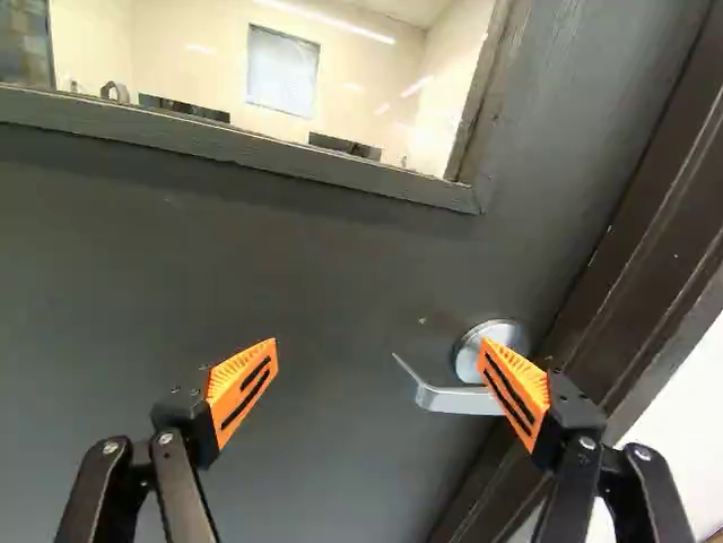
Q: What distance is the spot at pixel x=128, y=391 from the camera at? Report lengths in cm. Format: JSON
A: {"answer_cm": 25.3}
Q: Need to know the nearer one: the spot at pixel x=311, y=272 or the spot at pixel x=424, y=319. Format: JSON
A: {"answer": "spot at pixel x=311, y=272"}
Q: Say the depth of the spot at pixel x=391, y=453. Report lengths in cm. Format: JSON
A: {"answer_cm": 35.4}
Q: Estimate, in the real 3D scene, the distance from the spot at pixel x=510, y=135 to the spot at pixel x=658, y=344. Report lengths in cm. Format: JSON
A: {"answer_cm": 21.1}
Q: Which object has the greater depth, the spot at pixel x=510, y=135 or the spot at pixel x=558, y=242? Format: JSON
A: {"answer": "spot at pixel x=558, y=242"}
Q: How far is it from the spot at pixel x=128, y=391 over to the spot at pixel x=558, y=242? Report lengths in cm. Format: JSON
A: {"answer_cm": 43.8}
